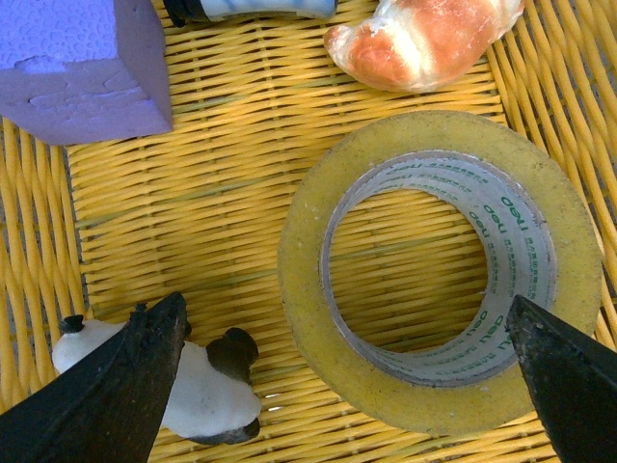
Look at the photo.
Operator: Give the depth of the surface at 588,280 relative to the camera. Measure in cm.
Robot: 13.1 cm
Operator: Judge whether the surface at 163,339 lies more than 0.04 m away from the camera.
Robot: Yes
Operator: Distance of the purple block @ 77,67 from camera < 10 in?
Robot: Yes
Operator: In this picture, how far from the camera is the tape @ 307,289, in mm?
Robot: 130 mm
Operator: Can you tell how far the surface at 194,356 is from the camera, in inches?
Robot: 5.5 in
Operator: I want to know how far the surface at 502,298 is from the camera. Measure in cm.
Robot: 15.9 cm
